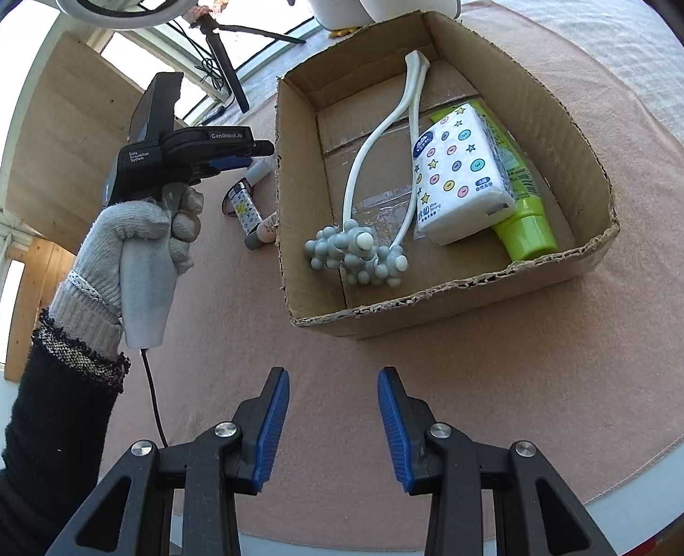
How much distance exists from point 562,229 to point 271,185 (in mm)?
259

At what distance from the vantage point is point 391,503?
138mm

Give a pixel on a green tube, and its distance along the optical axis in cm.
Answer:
(525,224), 12.2 cm

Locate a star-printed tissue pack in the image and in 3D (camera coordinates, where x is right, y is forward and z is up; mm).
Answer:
(457, 172), at (59, 133, 54)

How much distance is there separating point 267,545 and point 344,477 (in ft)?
0.392

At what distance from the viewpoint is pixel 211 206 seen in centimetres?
33.7

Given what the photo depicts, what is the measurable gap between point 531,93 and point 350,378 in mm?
214

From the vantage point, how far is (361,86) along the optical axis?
0.253 meters

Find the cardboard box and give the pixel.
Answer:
(574, 132)

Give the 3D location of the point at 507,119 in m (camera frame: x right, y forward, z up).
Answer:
(0.121, 0.164, 0.119)

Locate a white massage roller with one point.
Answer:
(368, 163)

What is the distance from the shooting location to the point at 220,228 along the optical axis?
0.310 metres

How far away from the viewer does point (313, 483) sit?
0.544 ft

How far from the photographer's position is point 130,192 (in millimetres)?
173

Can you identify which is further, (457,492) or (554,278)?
(554,278)

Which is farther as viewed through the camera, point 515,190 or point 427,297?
point 515,190

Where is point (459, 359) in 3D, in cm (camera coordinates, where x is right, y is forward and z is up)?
(6.8, 15.1, -4.5)

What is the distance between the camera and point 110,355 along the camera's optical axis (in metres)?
0.182

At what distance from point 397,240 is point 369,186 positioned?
0.065 m

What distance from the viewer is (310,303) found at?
0.509 ft

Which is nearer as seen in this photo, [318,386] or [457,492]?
[457,492]
